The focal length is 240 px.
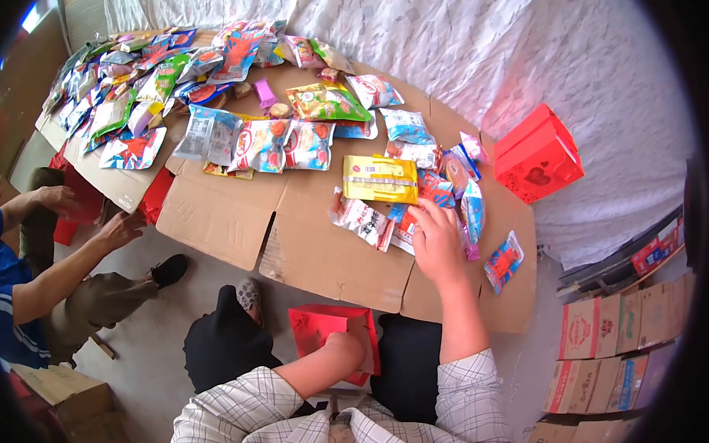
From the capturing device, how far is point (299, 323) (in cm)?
60.8

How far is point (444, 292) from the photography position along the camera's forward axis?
1.149 ft

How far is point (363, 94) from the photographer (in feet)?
1.746

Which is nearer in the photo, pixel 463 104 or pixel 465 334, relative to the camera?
pixel 465 334

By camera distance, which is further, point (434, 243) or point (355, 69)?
point (355, 69)

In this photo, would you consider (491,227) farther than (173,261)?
No

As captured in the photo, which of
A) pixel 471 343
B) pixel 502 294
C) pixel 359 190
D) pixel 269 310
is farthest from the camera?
pixel 269 310

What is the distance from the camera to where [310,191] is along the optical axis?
437 millimetres

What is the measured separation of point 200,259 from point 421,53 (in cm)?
101.2

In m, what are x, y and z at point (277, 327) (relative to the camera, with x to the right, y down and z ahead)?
(-0.277, 0.396, 0.791)

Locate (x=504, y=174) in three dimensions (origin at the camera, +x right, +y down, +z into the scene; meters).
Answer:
(0.467, -0.140, 0.627)

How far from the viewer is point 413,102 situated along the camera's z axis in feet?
2.018

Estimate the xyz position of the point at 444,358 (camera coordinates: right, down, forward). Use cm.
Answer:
(16.4, 24.4, 35.6)

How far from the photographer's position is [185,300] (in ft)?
2.285

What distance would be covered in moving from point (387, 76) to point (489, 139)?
0.429 meters

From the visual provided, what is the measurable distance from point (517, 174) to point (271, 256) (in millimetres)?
710

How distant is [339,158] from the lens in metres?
0.483

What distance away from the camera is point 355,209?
0.433 m

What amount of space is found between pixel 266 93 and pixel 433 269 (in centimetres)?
50.0

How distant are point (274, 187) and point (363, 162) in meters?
0.185

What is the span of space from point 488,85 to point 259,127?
648 mm

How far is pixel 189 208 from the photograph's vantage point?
0.369 meters

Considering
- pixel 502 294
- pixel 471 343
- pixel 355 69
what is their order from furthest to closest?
pixel 355 69 → pixel 502 294 → pixel 471 343
